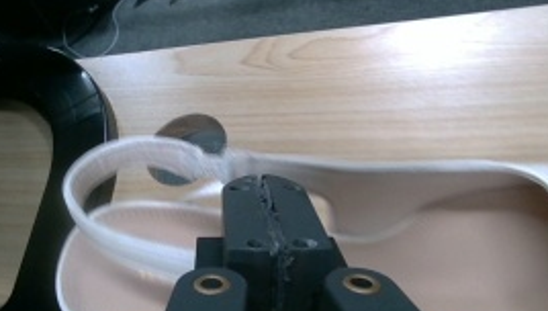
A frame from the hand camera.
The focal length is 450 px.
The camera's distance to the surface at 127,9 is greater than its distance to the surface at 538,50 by 126.9 cm.
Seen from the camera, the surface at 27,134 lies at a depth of 29.3 cm.
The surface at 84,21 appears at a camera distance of 147.4 cm.
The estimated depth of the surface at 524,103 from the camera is 22.5 cm.
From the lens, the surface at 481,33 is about 25.5 cm away.
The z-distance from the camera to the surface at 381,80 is 25.2 cm.
